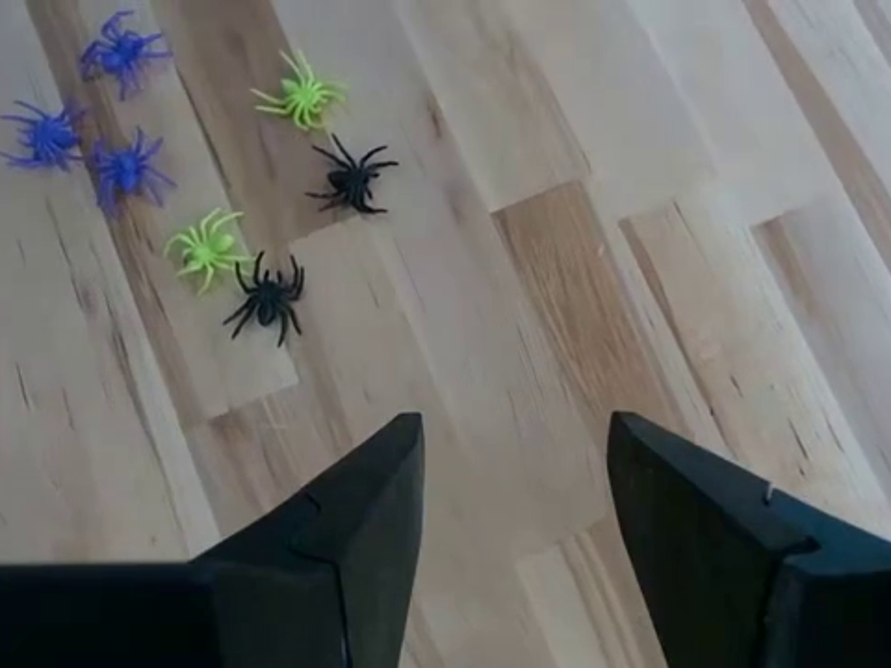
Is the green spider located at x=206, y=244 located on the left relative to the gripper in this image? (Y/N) Y
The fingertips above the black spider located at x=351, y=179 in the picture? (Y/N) N
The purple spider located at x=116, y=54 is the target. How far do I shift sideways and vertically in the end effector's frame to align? left by 5.9 inches / up by 3.0 inches
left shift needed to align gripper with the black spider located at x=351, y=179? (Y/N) Y
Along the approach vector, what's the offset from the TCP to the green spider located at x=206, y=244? approx. 4.8 inches
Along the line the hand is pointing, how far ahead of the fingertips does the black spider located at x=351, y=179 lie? approx. 5.4 inches
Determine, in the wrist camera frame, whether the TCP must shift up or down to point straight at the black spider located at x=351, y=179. up
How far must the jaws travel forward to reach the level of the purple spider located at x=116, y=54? approx. 6.3 inches
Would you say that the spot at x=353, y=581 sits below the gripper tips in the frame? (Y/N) Y
